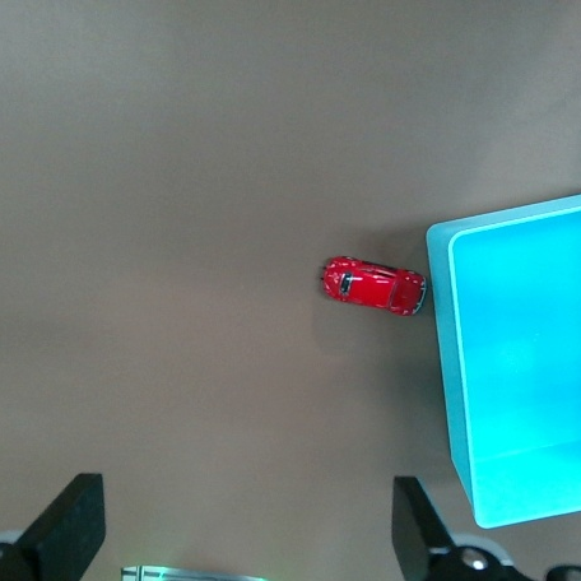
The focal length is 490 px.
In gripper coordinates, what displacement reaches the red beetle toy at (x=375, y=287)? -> Right: 10.6 centimeters, up: 4.1 centimeters, forward: 35.0 centimeters
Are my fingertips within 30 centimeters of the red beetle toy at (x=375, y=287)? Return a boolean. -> False
